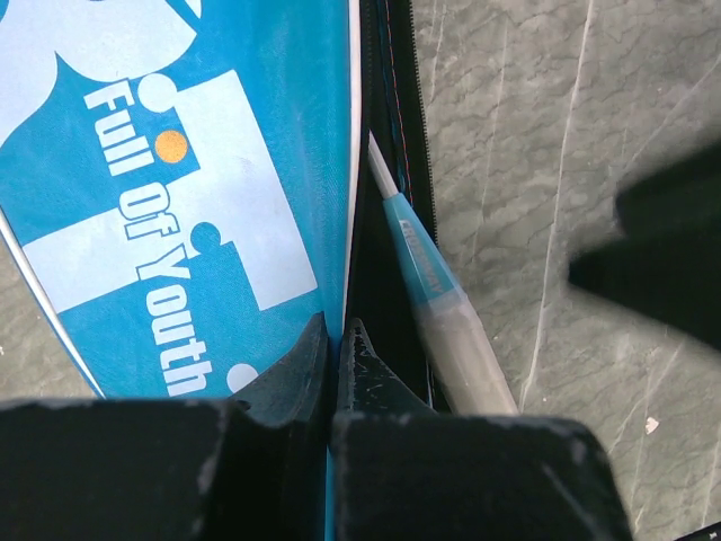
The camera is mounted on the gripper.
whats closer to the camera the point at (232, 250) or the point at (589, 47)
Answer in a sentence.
Pretty sure it's the point at (232, 250).
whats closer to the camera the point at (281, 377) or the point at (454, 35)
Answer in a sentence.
Pretty sure it's the point at (281, 377).
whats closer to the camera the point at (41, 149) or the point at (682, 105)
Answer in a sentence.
Pretty sure it's the point at (41, 149).
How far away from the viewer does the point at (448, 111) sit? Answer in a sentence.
It's roughly 8.3 inches from the lens.
